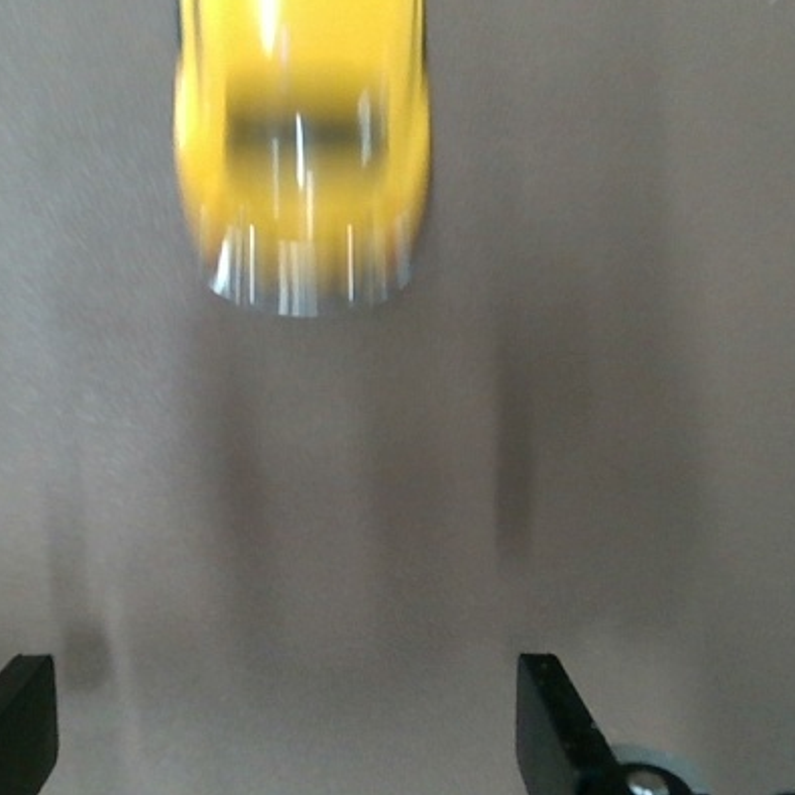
Operator: Aligning with the yellow beetle car. Lateral correction? Vertical correction in centimetres? Roughly is fine.
Robot: right: 0 cm, then up: 11 cm
Operator: Depth to the yellow beetle car, please. Report lengths in centimetres. Roughly is fine.
Robot: about 13 cm
